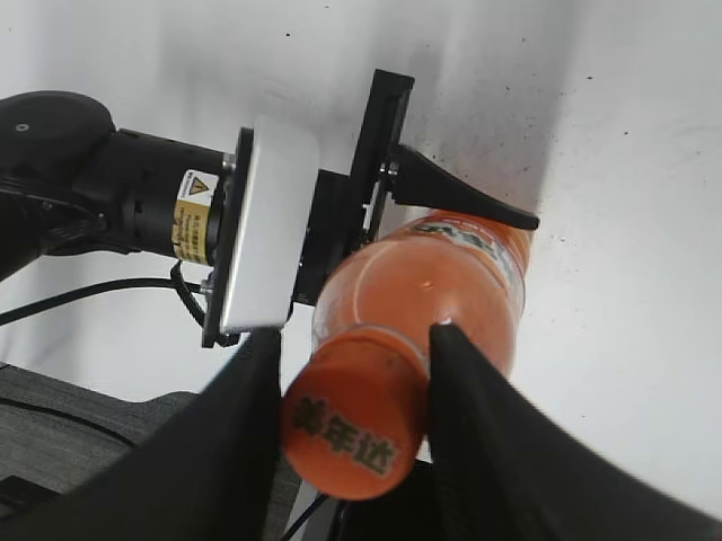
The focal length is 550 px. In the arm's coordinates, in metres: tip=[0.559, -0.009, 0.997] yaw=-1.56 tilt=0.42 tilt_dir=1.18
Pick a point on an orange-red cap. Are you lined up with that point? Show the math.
Orange-red cap: at (353, 424)
Spot straight below the gripper: (357, 366)
Error right in the picture ≈ 0.005 m
Error up in the picture ≈ -0.004 m
Picture right, in the arm's axes = (cos(yaw), sin(yaw)) = (cos(-1.56), sin(-1.56)) = (0.011, -1.000)
Picture up, in the arm's axes = (-sin(yaw), cos(yaw)) = (1.000, 0.011)
Move = error right × picture right + error up × picture up = 0.005 × (0.011, -1.000) + (-0.004) × (1.000, 0.011) = (-0.004, -0.005) m
New position = tip + move = (0.559, -0.009) + (-0.004, -0.005) = (0.555, -0.014) m
Length of the move = √((-0.004)² + (-0.005)²) = 0.006 m
Lined up (within 0.02 m)? 0.006 < 0.02, so yes
